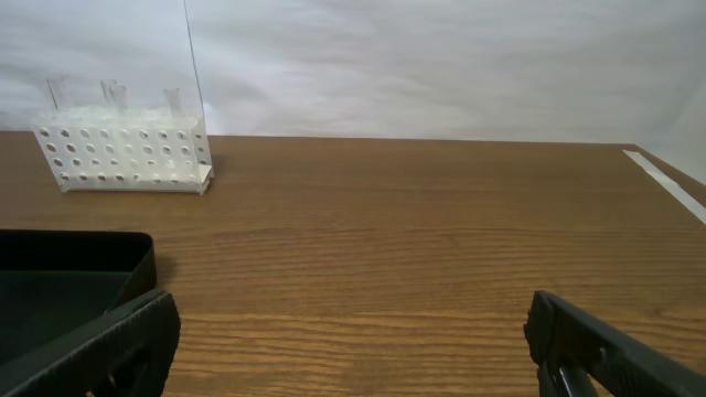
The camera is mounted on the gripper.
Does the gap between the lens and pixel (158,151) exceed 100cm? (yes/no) No.
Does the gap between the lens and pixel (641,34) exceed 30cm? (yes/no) Yes.
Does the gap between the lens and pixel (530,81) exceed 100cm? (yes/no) No.
